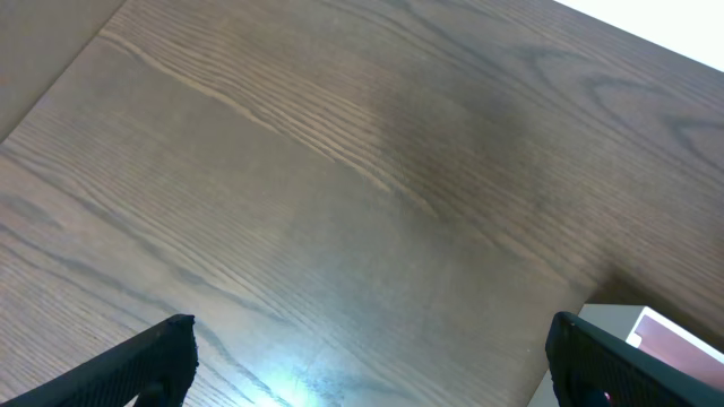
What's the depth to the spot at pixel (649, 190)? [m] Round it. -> 0.43m
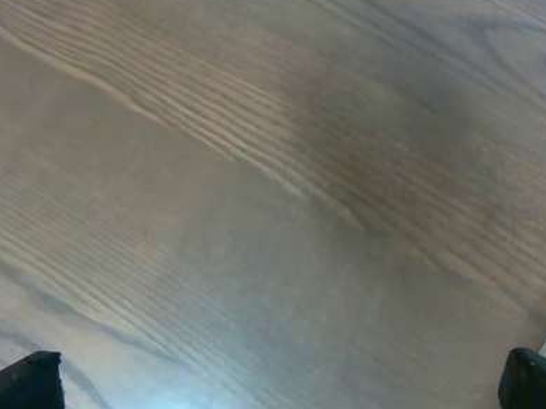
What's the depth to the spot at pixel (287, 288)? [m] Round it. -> 0.41m
